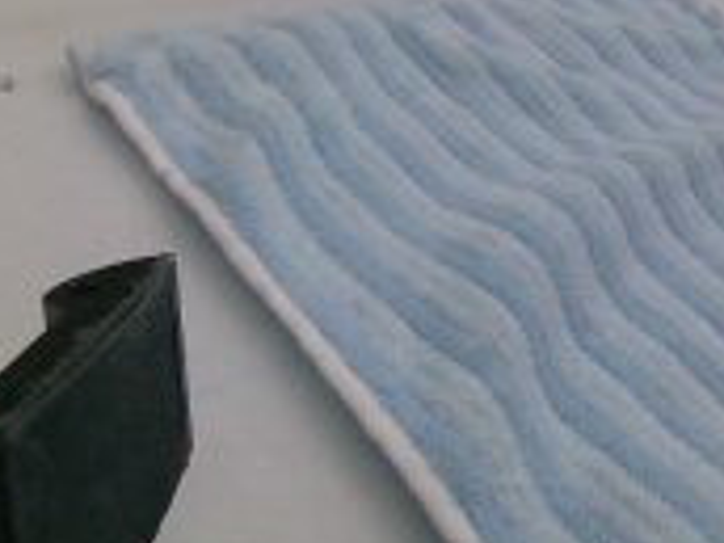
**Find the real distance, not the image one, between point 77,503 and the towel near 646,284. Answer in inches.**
7.2 in

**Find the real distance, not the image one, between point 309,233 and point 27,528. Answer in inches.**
6.2 in

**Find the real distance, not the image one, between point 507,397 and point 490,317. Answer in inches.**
0.9 in

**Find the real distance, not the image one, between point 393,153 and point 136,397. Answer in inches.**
6.8 in

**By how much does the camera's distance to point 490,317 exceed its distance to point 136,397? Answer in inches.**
4.8 in

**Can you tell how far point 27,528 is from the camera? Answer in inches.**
2.7 in

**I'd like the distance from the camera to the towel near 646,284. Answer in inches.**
9.1 in

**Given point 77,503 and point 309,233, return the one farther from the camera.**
point 309,233

